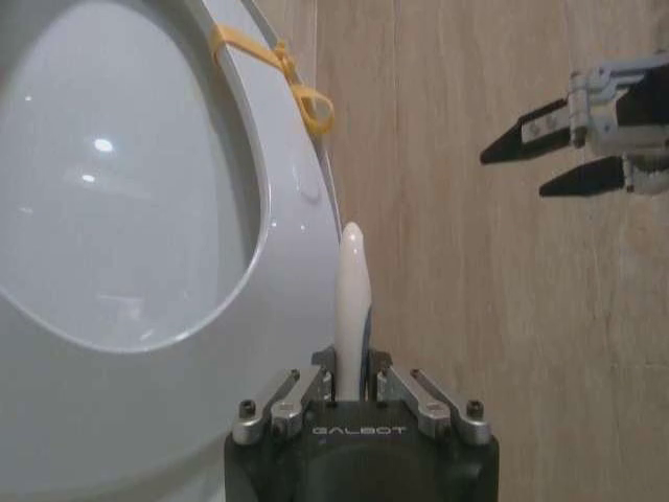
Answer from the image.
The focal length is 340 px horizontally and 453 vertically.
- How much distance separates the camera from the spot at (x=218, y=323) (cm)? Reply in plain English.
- Relative to the camera, the spot at (x=218, y=323) sits at a depth of 25.2 cm.
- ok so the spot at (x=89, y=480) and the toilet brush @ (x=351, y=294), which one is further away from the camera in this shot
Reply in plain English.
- For the spot at (x=89, y=480) versus the toilet brush @ (x=351, y=294), the deeper object is the spot at (x=89, y=480).
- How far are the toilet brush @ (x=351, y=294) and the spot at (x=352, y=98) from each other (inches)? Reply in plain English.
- The real-world distance between the toilet brush @ (x=351, y=294) and the spot at (x=352, y=98) is approximately 24.6 in.
